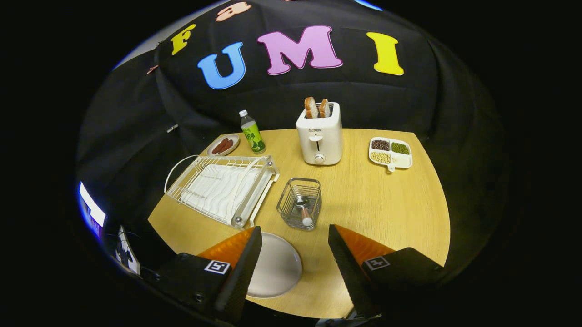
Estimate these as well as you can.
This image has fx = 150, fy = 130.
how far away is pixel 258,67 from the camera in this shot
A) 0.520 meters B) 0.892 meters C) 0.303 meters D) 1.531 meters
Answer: A
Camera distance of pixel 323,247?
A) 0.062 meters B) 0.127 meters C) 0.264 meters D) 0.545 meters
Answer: C
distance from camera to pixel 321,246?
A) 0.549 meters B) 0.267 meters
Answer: B
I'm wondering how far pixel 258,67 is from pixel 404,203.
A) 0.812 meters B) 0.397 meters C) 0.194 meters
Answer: A
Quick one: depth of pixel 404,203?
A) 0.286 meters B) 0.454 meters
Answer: A
